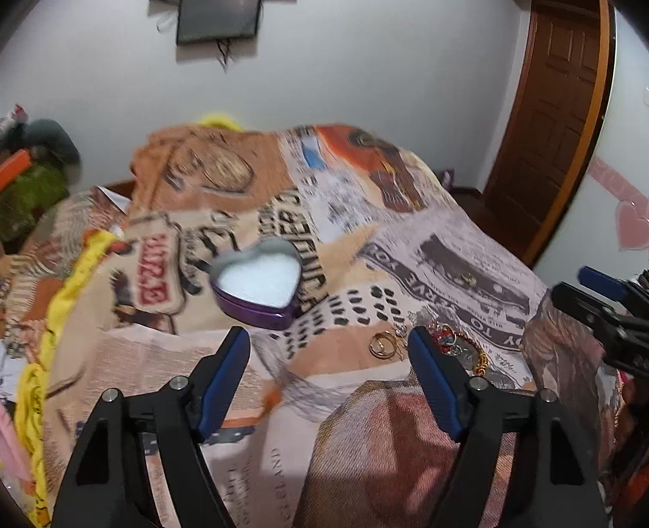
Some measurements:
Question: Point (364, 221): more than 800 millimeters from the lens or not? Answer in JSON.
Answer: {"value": false}

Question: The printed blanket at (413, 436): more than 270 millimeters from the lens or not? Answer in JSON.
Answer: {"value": false}

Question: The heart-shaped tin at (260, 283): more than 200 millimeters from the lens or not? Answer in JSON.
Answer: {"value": true}

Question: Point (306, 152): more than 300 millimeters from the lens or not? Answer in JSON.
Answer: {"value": true}

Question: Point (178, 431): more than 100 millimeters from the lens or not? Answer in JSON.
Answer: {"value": false}

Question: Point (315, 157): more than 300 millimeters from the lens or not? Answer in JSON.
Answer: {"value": true}

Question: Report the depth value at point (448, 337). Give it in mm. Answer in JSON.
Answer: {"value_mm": 199}

